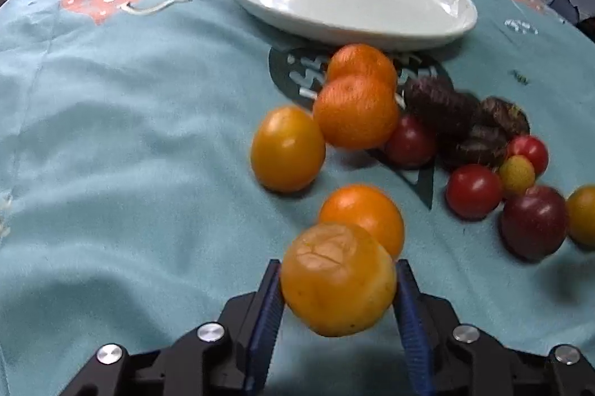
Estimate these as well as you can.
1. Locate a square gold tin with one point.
I can't tell, because I don't see any square gold tin.
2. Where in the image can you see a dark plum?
[533, 221]
